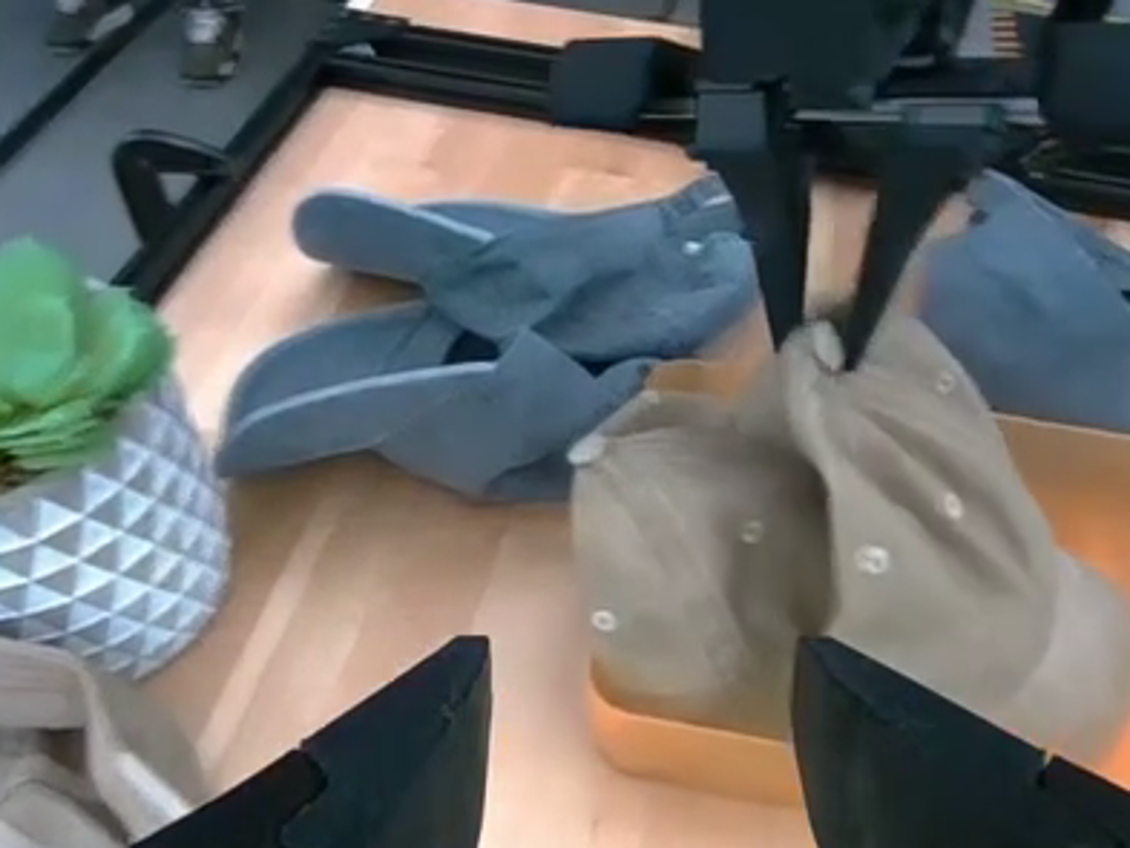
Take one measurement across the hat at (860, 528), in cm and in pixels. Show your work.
True span ≈ 17.1 cm
Edge pixels: (575, 504), (1053, 545)
Span in pixels = √((1053 − 575)² + (545 − 504)²) = 480 px
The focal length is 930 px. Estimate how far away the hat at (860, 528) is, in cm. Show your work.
Depth = focal length × true span / span in pixels = 930 × 17.1 / 480 = 33.1 cm
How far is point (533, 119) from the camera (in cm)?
68.7
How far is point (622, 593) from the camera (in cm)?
33.2
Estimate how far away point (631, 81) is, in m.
0.295
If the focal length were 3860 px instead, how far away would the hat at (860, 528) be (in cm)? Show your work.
Depth = focal length × true span / span in pixels = 3860 × 17.1 / 480 = 137.5 cm
